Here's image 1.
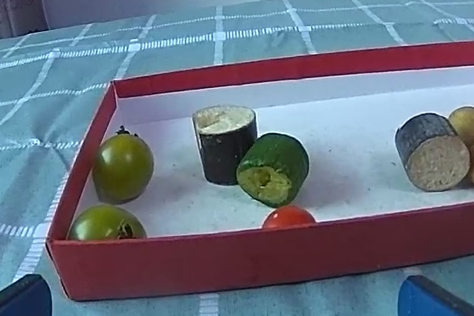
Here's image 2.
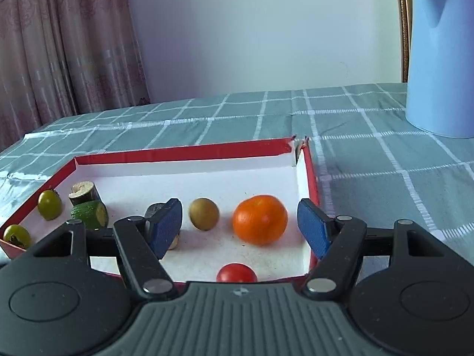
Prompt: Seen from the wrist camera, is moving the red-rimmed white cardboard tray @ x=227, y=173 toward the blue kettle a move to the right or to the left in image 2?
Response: right

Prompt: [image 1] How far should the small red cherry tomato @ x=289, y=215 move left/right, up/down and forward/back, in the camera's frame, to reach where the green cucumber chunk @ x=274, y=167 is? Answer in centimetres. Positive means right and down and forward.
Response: [-0.4, -1.9, +3.3]

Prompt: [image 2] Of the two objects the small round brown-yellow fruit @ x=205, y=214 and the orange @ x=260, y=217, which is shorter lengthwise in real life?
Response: small round brown-yellow fruit

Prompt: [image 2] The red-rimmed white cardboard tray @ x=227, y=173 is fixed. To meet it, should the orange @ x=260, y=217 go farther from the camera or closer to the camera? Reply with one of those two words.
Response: farther

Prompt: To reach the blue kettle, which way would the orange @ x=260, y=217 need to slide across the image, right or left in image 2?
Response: right

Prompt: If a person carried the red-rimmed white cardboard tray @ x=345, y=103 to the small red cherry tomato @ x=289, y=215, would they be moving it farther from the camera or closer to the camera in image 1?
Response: closer

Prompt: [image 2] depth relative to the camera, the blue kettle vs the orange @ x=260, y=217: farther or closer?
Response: farther

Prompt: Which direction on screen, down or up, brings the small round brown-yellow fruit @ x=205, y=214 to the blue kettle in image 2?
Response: up

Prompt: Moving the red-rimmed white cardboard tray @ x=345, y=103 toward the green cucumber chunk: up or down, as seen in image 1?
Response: down

